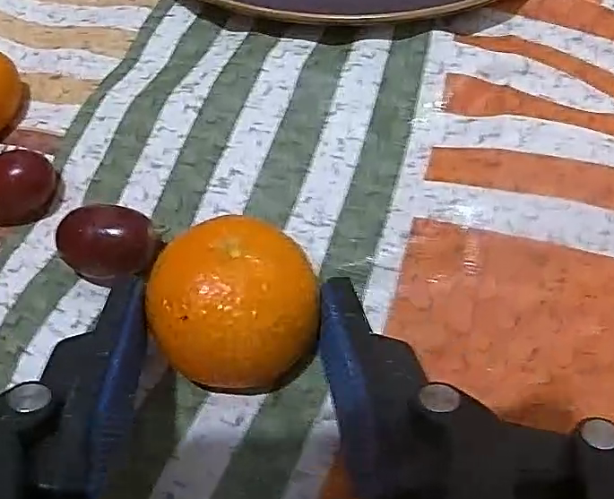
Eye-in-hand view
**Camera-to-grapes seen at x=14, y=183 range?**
5.5 inches

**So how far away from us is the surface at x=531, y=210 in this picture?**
5.3 inches

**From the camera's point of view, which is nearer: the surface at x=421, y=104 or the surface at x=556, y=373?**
the surface at x=556, y=373

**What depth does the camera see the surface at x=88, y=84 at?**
6.7 inches

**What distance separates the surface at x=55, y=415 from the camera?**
2.9 inches

